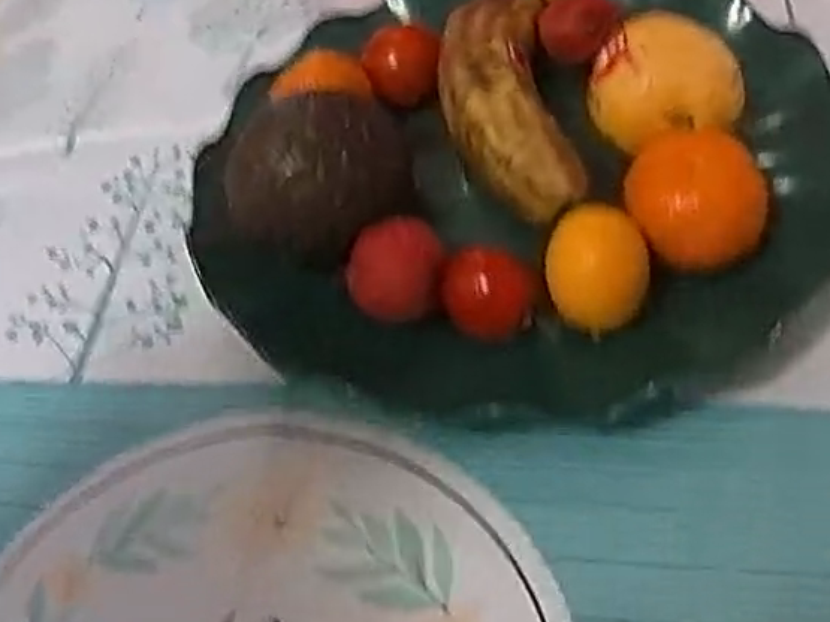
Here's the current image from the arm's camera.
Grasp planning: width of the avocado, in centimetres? 6.5 cm.
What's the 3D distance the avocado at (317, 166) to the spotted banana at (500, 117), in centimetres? 6.4 cm.
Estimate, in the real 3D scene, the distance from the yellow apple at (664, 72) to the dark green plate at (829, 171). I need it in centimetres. 6.3 cm.
